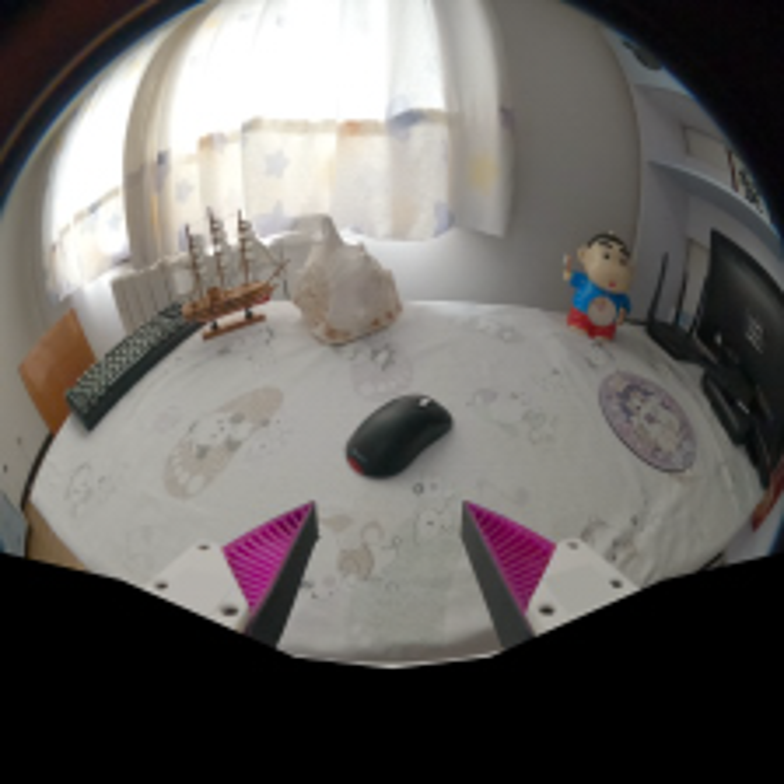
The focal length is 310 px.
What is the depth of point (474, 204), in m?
0.64
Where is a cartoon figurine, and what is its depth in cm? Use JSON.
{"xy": [600, 302], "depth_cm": 48.1}
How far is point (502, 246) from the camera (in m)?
0.73
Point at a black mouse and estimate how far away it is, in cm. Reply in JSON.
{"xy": [390, 439], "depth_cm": 30.0}
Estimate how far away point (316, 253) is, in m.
0.46
